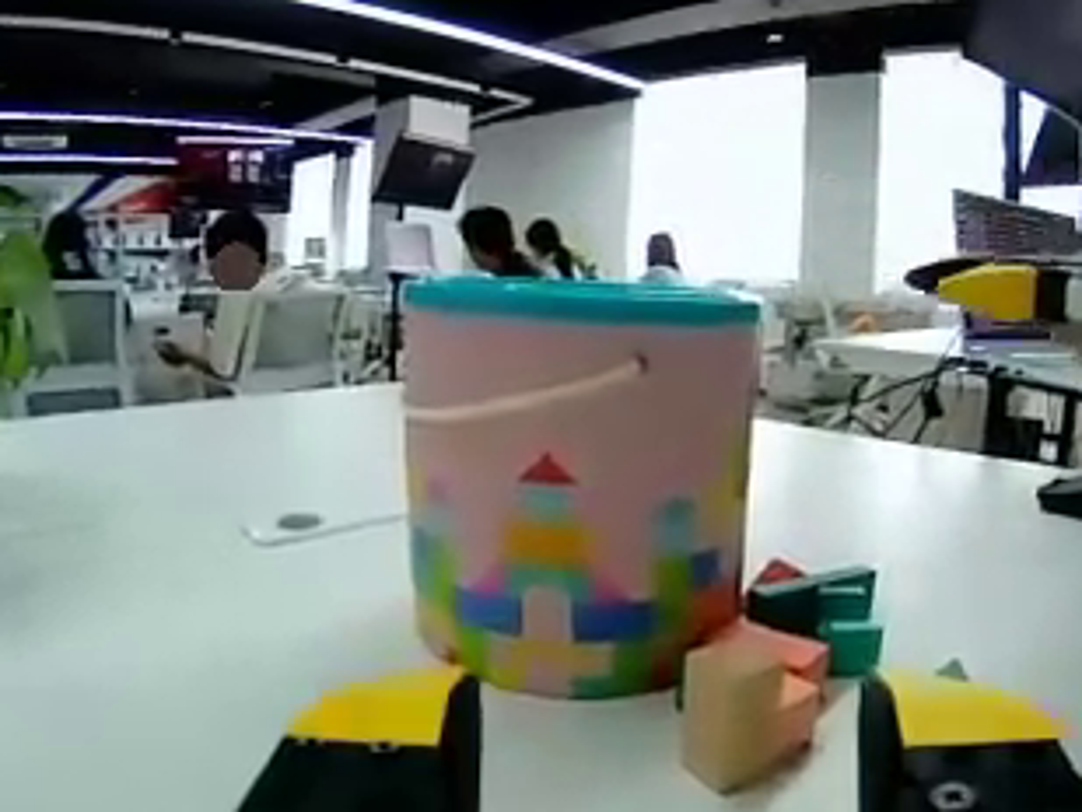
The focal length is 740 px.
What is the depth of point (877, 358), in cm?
229.4
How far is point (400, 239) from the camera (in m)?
3.546
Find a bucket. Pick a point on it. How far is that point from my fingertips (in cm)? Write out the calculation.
Where the fingertips would meet: pixel (637, 641), depth ~ 12.4 cm
Bucket: pixel (576, 407), depth ~ 32.3 cm
Ahead = object depth - fingertip depth = 32.3 - 12.4 = 19.9 cm
Right of the fingertips ~ -3.1 cm
Down from the fingertips ~ -2.8 cm
Straight-line distance = sqrt(ahead**2 + right**2 + down**2) = sqrt(19.9**2 + (-3.1)**2 + (-2.8)**2) = 20.3 cm
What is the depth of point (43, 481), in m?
0.538
